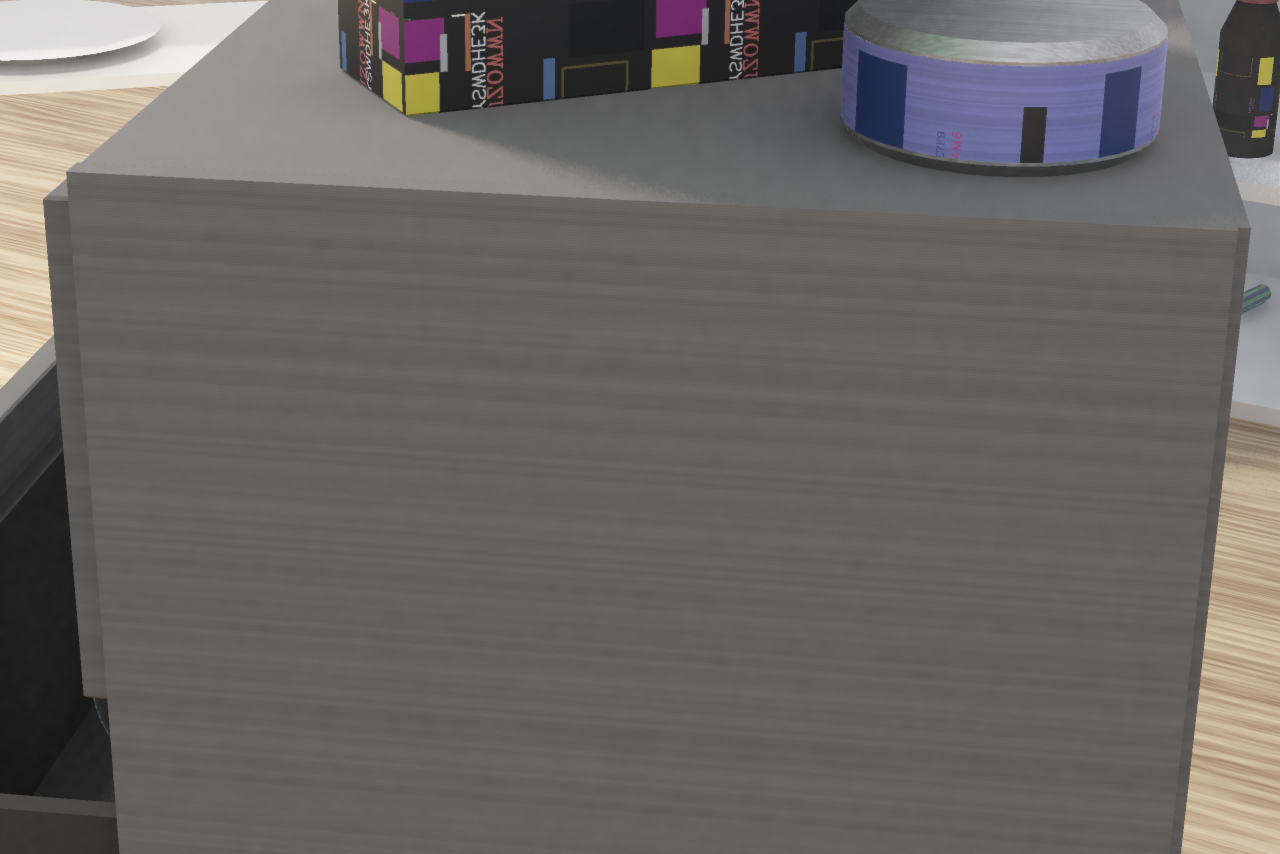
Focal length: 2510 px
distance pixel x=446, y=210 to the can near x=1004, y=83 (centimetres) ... 14.3
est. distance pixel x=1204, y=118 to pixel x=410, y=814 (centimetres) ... 29.2
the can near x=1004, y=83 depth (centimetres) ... 62.8
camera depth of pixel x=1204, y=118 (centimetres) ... 69.5
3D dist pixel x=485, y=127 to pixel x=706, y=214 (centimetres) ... 8.9
